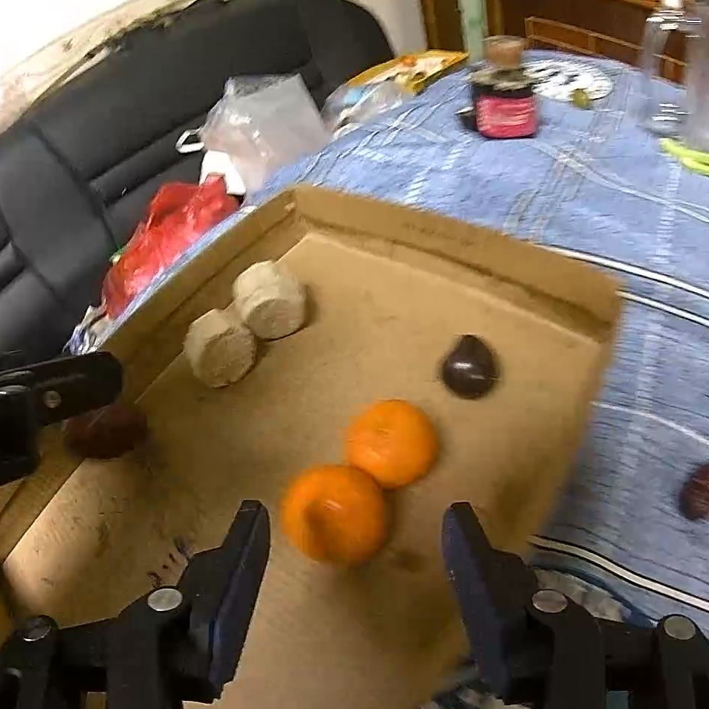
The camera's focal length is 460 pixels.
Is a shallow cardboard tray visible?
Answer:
Yes
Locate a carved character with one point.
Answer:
I can't find the carved character in this picture.
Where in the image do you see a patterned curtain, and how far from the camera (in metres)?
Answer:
I can't spot any patterned curtain.
